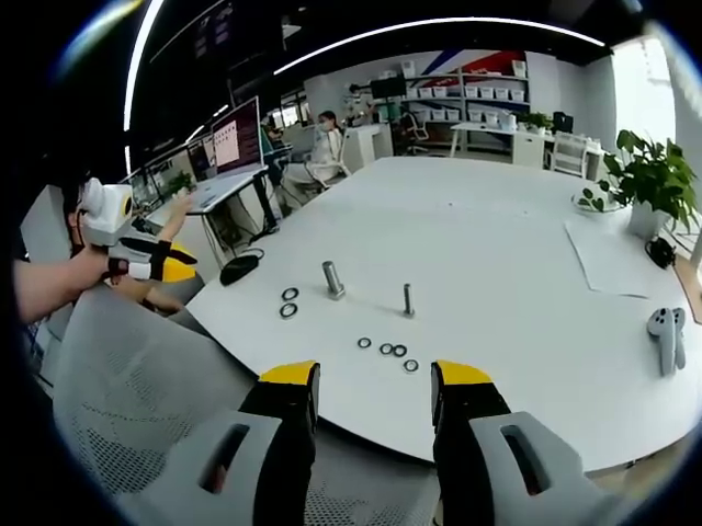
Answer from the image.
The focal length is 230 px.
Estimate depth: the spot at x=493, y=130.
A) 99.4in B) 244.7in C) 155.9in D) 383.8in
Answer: A
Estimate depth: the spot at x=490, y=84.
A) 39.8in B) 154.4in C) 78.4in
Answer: B
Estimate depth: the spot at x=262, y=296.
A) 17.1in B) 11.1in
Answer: A
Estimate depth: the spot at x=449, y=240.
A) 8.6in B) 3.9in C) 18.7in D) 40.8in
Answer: C
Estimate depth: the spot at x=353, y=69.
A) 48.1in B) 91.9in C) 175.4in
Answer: C
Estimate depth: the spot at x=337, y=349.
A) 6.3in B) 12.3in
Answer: B
